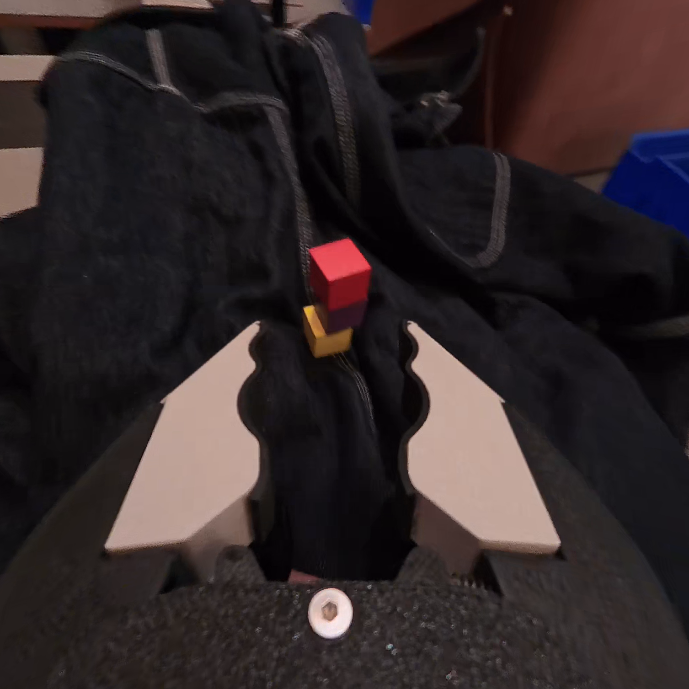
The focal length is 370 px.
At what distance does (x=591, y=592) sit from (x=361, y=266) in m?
0.163

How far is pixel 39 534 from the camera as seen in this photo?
0.199ft

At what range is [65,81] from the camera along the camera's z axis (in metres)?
0.234

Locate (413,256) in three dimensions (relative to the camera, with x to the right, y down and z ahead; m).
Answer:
(0.050, -0.063, 0.268)

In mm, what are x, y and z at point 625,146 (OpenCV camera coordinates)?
(349, -245, 473)

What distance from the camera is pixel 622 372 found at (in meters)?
0.241

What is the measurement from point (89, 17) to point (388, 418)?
172.1 centimetres

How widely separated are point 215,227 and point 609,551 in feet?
0.878

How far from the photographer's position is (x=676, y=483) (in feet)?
0.653

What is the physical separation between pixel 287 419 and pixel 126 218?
153mm

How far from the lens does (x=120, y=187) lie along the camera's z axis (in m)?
0.227

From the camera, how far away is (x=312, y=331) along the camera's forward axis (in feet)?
0.764

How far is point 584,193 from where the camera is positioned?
27.8 cm

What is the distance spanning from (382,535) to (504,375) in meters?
0.132

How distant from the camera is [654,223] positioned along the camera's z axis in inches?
10.32

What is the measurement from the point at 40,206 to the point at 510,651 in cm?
25.9

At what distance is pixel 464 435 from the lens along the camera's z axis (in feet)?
0.271

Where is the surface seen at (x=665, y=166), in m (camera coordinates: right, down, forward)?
(0.281, -0.155, 0.334)
